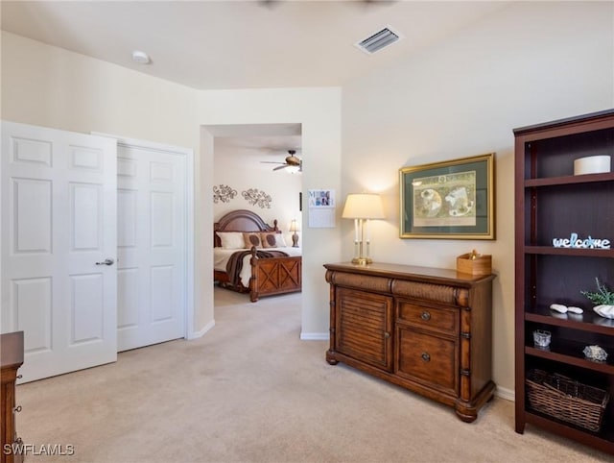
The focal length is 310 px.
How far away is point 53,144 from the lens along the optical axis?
98.9 inches

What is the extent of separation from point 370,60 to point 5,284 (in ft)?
11.5

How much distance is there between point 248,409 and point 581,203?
2.41 meters

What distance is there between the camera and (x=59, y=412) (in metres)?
2.01

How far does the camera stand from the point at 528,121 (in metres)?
2.11

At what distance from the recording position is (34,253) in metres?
2.47

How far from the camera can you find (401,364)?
227cm

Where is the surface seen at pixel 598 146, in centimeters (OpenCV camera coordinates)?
(168, -49, 180)

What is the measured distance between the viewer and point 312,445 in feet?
5.62

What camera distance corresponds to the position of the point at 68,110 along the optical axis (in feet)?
8.98

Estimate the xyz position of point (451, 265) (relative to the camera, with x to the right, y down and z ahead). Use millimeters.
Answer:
(1165, 275, 2518)

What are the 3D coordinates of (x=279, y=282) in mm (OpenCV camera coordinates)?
(-484, 909, 5527)

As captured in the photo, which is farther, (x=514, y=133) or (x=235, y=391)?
(x=235, y=391)

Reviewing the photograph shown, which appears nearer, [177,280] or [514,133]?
[514,133]

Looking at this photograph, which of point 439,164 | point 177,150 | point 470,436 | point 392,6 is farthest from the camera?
point 177,150

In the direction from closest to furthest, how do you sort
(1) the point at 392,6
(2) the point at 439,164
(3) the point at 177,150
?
(1) the point at 392,6 → (2) the point at 439,164 → (3) the point at 177,150

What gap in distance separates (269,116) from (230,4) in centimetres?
137

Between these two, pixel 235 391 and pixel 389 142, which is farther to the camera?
pixel 389 142

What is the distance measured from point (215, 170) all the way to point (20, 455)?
6531 millimetres

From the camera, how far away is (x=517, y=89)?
215 cm

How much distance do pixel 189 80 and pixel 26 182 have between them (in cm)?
174

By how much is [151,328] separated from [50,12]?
9.07 ft

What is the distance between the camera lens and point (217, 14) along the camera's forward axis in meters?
2.24
